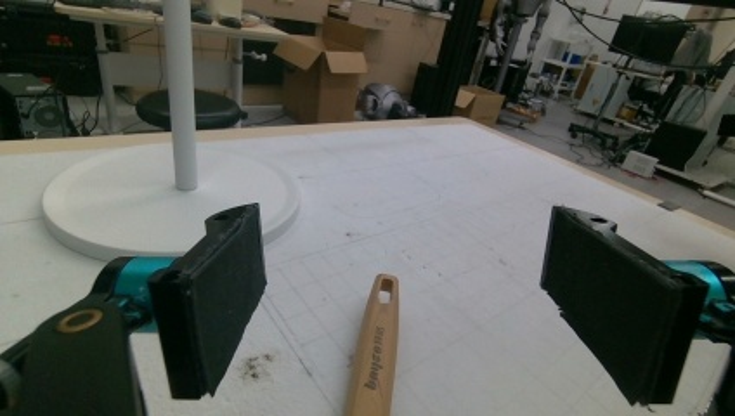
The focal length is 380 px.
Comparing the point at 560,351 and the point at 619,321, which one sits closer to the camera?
the point at 619,321

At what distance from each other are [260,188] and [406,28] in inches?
123.82

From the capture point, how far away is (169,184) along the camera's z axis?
0.352m

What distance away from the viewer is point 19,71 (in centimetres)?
224.0

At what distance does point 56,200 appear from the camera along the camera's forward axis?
30.0 centimetres

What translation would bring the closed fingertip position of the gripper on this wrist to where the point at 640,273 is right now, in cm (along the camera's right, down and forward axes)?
(4.0, 0.4, -4.6)

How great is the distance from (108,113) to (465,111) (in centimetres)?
219.0

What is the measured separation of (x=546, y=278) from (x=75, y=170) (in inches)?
15.95

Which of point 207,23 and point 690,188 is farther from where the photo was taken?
point 690,188

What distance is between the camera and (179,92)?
12.01 inches

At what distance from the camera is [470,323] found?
10.86 inches

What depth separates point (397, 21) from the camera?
9.913 feet

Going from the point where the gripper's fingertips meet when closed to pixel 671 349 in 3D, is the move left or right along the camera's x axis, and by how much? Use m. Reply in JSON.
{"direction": "right", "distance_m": 0.042}

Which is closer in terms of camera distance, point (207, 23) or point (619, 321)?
point (619, 321)

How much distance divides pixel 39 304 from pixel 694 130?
3785mm

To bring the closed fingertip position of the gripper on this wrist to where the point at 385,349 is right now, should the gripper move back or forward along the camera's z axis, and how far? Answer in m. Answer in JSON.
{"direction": "forward", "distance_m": 0.099}

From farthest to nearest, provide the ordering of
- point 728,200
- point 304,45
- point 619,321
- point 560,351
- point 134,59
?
point 728,200 → point 304,45 → point 134,59 → point 560,351 → point 619,321

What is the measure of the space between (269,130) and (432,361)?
16.48 inches

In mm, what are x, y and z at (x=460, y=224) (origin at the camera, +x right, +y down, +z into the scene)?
(99, 18, 403)

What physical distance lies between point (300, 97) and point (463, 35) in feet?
4.484

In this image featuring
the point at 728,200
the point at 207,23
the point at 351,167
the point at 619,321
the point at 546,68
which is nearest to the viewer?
the point at 619,321

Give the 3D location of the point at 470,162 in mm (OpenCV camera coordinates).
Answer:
(159, -71, 583)

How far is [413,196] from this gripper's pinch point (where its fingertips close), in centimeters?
33.2

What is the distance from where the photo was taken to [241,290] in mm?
86

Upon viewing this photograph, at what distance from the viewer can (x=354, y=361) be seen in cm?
21.2

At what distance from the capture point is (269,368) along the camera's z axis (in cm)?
21.6

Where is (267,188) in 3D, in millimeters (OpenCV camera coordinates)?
(-101, -20, 382)
